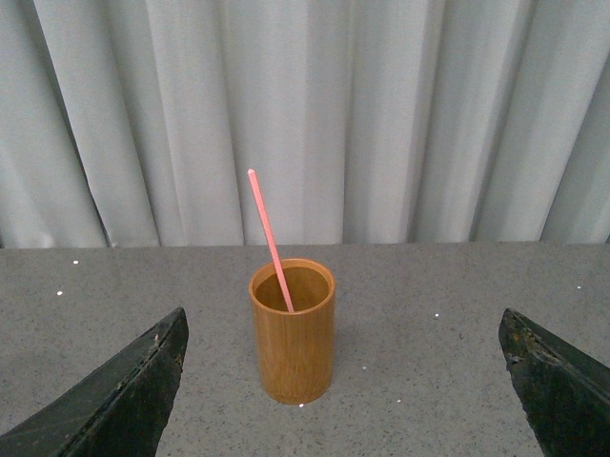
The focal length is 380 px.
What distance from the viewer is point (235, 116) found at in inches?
21.89

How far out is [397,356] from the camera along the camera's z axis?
1.440 feet

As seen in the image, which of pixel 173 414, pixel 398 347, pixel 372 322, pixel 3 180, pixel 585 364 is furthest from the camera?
pixel 3 180

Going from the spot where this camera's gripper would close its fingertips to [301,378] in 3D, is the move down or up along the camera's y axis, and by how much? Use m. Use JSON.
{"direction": "down", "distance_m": 0.117}

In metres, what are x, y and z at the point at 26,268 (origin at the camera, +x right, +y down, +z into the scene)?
(-0.438, 0.055, 0.589)

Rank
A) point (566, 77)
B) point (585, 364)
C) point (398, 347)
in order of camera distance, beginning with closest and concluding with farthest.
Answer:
point (585, 364), point (398, 347), point (566, 77)

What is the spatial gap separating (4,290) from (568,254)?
0.871 metres

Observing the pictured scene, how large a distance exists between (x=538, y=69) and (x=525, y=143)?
10.7 centimetres

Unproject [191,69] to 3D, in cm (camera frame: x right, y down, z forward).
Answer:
(-14.8, -21.2, 48.8)

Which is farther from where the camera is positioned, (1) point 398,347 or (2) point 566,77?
(2) point 566,77

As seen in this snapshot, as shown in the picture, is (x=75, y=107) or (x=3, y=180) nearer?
(x=75, y=107)

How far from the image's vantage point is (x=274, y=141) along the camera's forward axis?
560 mm

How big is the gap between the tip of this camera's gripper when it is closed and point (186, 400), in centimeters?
35.3

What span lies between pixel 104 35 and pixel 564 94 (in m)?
0.625

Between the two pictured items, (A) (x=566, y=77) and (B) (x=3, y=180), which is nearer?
(A) (x=566, y=77)

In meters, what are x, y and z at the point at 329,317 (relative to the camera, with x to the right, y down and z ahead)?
(0.022, 0.077, 0.349)

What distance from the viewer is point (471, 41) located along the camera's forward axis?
20.44 inches

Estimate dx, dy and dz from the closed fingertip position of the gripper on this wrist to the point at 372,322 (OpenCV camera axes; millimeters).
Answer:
(77, 92, 385)

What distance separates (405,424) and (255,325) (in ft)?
0.578

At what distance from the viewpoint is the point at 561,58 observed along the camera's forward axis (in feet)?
1.680

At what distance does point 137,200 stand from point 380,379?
17.43 inches

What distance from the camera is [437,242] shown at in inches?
26.96

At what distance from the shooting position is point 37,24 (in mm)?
483

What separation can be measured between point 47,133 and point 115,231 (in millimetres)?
172

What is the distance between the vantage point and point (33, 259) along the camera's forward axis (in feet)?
1.990

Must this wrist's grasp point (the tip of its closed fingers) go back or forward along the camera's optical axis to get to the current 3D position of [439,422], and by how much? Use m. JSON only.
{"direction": "forward", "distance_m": 0.269}

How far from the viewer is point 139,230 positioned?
62.2 cm
